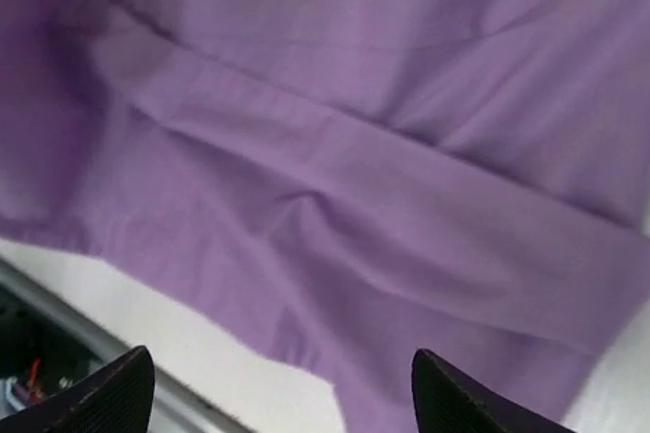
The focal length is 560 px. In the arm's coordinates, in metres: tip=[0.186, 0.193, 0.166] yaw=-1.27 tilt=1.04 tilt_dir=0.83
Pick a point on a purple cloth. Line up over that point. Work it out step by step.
Purple cloth: pixel (378, 161)
Where the gripper would land: (476, 322)
Offset right in the image ≈ -0.045 m
Offset up in the image ≈ 0.076 m
Image right, in the arm's axes = (cos(yaw), sin(yaw)) = (cos(-1.27), sin(-1.27)) = (0.296, -0.955)
Image up, in the arm's axes = (-sin(yaw), cos(yaw)) = (0.955, 0.296)
Move = offset right × image right + offset up × image up = -0.045 × (0.296, -0.955) + 0.076 × (0.955, 0.296) = (0.059, 0.065) m
Goal = tip + move = (0.186, 0.193) + (0.059, 0.065) = (0.245, 0.258) m
Distance to move = √(0.059² + 0.065²) = 0.088 m
Lined up before the move (within 0.02 m)? 0.088 ≥ 0.02, so no
